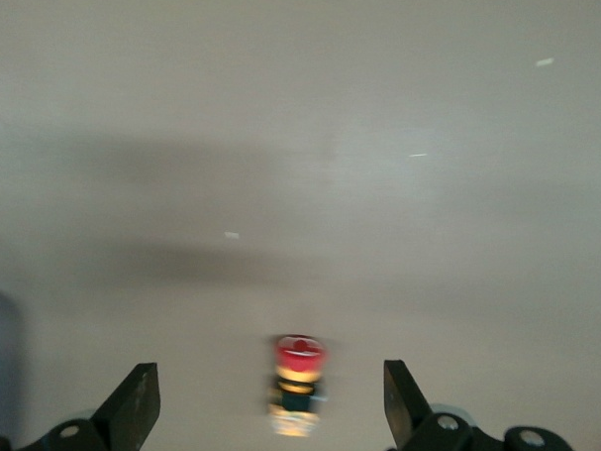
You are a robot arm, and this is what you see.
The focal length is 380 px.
viewer distance to the spot at pixel (349, 343) (cm)	34
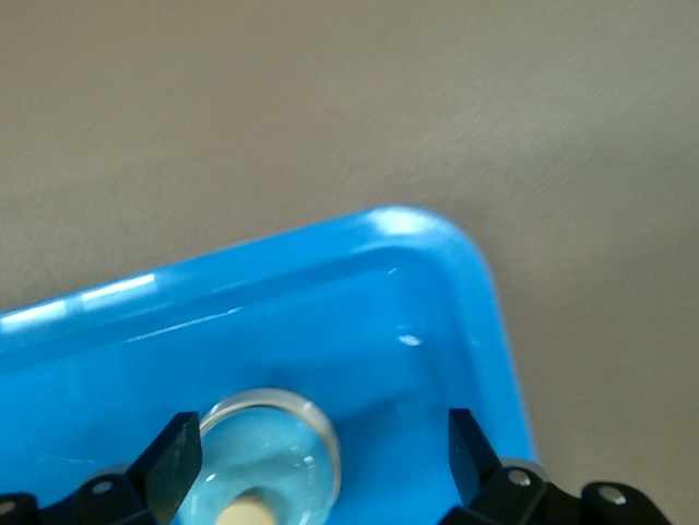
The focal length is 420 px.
viewer distance to the spot at pixel (556, 316) (cm)	19
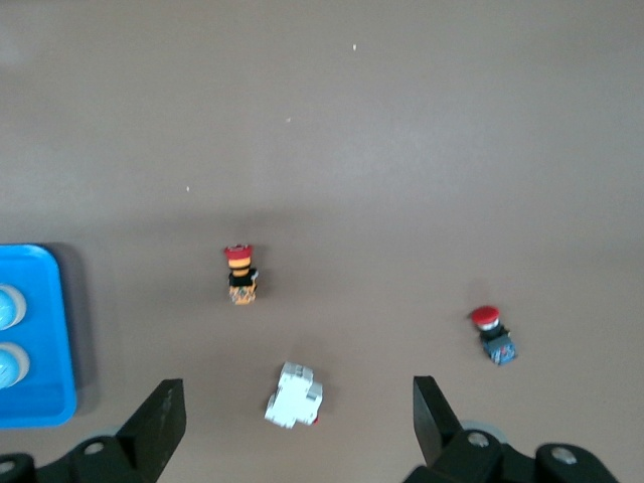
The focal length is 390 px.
viewer distance to the spot at pixel (329, 143) (cm)	53
